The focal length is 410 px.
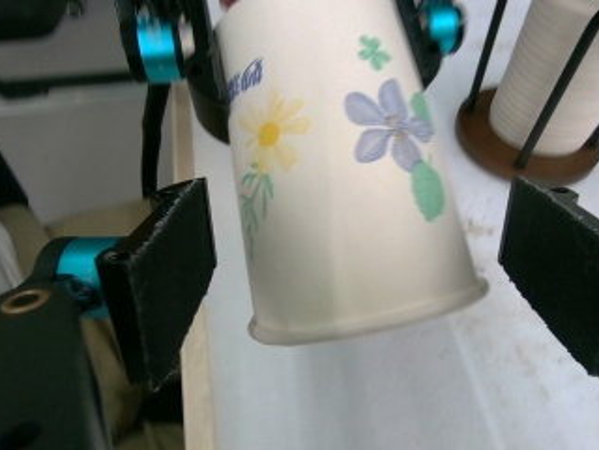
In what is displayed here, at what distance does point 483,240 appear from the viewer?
0.25 meters

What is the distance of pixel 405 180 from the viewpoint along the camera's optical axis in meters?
0.10

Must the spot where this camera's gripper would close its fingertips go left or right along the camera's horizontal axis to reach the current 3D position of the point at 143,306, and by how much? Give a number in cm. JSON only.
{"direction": "left", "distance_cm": 4.3}

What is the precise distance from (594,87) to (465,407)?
20.6 cm

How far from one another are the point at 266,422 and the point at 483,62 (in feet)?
0.88

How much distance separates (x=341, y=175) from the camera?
0.10m

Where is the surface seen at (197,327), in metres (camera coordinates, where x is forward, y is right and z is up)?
(0.231, -0.056, -0.057)

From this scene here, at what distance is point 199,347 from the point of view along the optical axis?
224 millimetres

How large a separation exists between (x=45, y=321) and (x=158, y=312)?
0.02 m

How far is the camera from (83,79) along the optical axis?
136.4 cm

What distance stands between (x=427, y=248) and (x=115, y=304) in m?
0.07

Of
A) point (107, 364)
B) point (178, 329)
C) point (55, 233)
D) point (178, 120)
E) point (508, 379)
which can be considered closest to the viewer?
point (178, 329)

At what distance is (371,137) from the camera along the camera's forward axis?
103 millimetres

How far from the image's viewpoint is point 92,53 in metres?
1.46

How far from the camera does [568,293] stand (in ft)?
0.26

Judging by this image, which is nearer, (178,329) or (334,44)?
(178,329)

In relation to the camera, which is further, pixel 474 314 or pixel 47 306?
pixel 474 314

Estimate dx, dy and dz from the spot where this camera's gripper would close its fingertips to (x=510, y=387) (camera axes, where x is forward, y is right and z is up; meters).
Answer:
(0.090, 0.092, -0.077)

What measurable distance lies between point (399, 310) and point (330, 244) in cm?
2.3

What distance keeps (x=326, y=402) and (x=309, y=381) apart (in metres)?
0.01

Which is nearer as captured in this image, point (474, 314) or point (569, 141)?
point (474, 314)

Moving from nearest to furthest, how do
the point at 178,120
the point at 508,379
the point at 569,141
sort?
1. the point at 508,379
2. the point at 569,141
3. the point at 178,120

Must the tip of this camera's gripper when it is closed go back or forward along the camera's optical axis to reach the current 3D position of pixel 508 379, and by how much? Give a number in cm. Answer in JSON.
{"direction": "forward", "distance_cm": 9.2}

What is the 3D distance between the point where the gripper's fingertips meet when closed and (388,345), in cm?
12.6

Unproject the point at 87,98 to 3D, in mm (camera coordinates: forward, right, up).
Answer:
(1340, -677, 405)

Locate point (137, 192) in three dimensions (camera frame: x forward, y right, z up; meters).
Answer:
(1.105, -0.426, 0.087)

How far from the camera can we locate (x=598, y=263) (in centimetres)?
7.2
